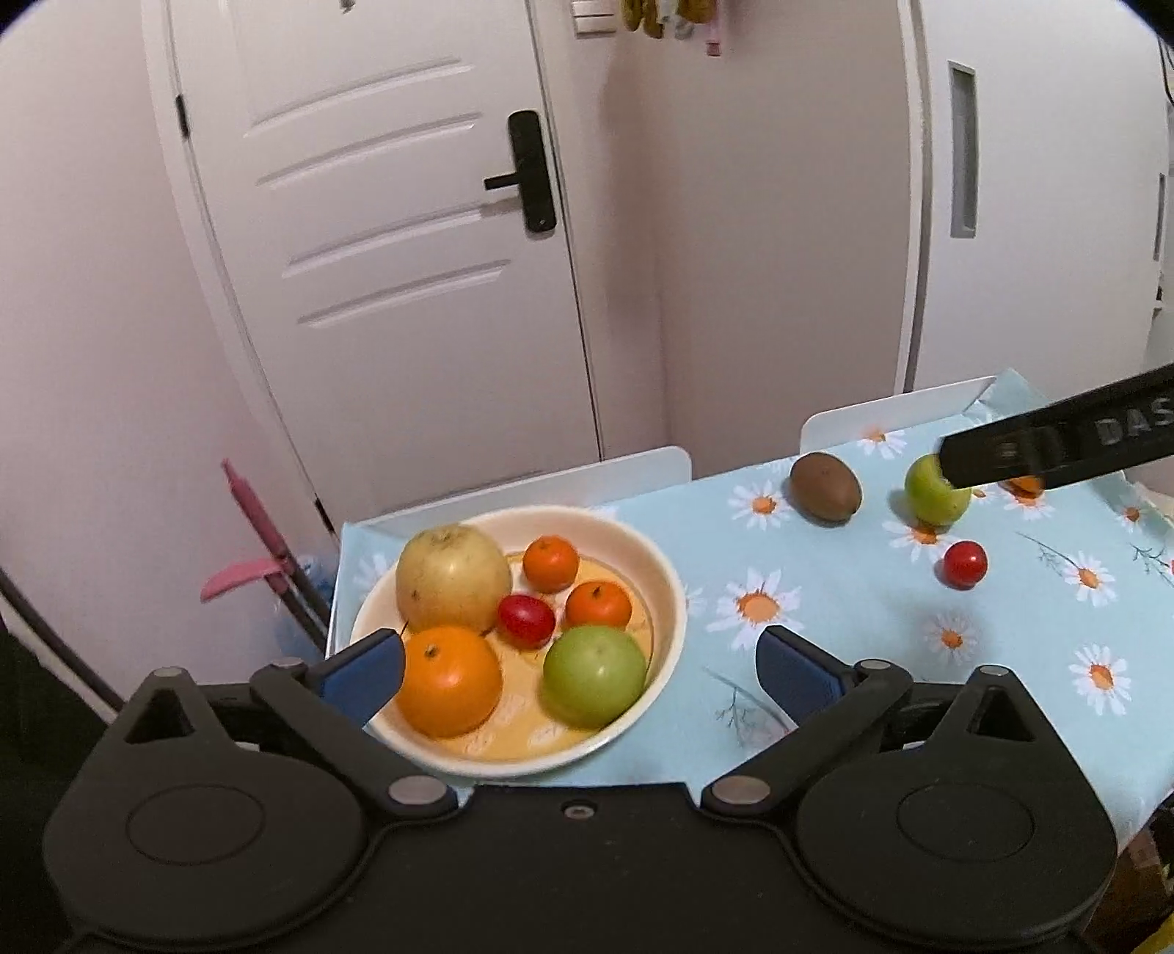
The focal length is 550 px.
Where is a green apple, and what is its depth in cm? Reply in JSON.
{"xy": [593, 671], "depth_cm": 25.8}
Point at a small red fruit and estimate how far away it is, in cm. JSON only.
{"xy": [963, 564], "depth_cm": 30.6}
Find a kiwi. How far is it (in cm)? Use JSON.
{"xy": [825, 488], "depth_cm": 37.6}
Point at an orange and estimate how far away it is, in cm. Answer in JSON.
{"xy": [450, 690], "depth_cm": 26.3}
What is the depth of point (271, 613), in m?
1.05
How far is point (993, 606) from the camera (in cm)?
29.6
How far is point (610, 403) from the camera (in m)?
1.38
